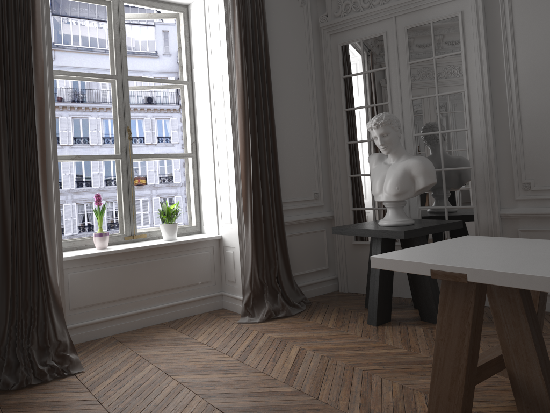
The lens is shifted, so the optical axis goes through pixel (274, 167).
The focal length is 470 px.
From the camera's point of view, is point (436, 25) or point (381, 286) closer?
point (381, 286)

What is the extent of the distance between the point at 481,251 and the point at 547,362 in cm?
56

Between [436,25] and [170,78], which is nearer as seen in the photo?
[436,25]

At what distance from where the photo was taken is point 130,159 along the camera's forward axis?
14.4ft

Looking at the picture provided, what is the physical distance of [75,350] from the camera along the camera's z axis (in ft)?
10.6

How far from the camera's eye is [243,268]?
168 inches

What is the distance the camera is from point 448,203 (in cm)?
418

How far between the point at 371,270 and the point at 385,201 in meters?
0.56

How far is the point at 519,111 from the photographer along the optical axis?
3.87 meters

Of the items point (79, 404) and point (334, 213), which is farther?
point (334, 213)

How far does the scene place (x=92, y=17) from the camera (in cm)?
711

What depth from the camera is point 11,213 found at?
10.3 feet

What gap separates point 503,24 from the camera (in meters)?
3.93

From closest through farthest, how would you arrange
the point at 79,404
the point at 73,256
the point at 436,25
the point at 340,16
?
1. the point at 79,404
2. the point at 73,256
3. the point at 436,25
4. the point at 340,16

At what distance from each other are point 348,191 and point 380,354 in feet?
6.34

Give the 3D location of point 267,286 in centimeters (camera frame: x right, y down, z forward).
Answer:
(-7, 104, 417)

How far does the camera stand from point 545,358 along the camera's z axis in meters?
2.20

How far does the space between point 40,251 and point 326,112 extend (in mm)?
3007

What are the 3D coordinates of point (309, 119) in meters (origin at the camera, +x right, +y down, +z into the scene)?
(0.35, -0.50, 4.87)

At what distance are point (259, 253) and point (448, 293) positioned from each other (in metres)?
2.26

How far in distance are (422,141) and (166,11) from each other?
9.67ft

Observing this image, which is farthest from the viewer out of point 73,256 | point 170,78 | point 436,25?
point 170,78

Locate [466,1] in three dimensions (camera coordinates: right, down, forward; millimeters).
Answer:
(1637, -1422, 4059)
